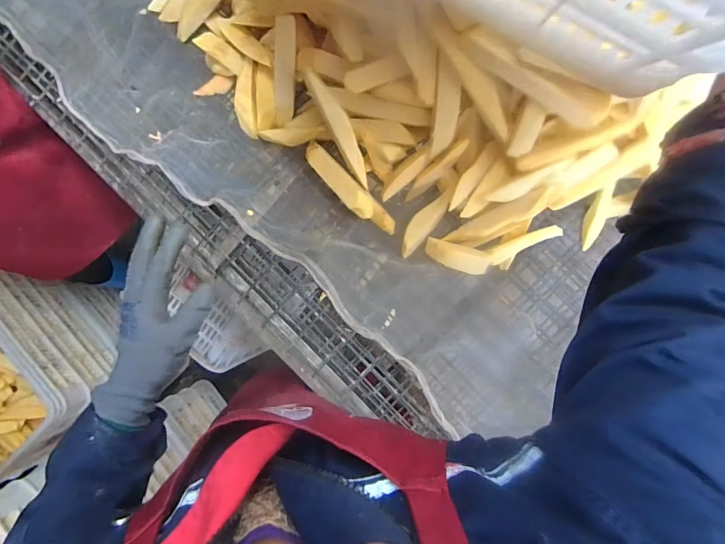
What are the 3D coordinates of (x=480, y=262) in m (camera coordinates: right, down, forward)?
(0.162, -0.013, 0.544)

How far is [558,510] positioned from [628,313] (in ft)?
0.509

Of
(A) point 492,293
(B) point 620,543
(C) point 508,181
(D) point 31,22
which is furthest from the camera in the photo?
(D) point 31,22

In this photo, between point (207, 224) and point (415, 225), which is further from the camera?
point (207, 224)

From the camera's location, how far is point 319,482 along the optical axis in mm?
219

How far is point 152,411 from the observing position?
0.405 meters

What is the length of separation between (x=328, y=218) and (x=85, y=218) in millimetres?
600

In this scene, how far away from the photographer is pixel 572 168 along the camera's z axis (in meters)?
0.505

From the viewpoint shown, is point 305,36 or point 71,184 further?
point 71,184

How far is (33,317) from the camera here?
1.045m

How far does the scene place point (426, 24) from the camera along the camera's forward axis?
451 millimetres

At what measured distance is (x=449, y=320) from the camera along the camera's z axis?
642mm

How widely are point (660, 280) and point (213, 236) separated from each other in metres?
0.600

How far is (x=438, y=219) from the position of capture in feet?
1.812

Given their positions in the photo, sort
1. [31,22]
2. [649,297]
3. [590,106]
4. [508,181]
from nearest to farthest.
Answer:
[649,297], [590,106], [508,181], [31,22]

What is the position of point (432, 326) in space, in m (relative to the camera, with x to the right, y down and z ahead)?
(0.115, 0.090, 0.648)

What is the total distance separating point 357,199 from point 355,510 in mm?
409

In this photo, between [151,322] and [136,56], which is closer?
[151,322]

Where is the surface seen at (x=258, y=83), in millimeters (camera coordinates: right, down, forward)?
(-151, -275, 577)

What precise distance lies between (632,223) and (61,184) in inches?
37.77

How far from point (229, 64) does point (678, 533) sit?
2.261 feet

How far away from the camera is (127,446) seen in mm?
366

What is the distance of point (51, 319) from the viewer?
108.9 cm
